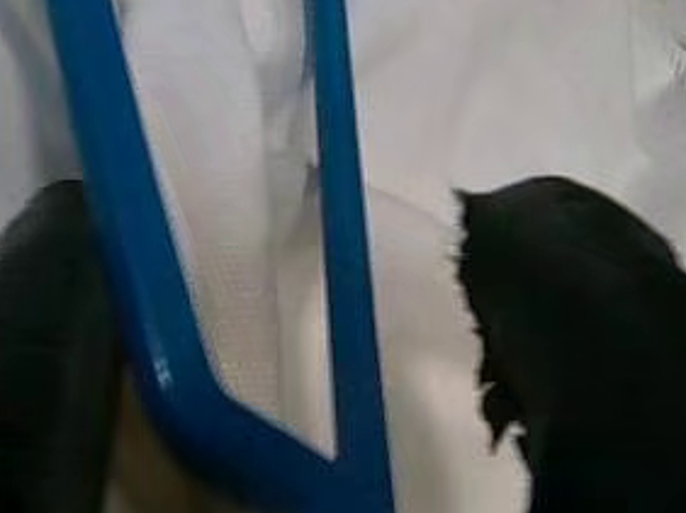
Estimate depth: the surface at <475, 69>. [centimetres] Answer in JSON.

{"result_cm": 16.8}

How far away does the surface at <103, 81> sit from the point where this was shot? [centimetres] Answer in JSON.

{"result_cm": 9.0}

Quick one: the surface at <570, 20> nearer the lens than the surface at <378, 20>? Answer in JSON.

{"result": false}

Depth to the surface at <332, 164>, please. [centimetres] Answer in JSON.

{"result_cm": 13.0}

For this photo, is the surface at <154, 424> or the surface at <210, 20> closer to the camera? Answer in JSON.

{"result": "surface at <154, 424>"}

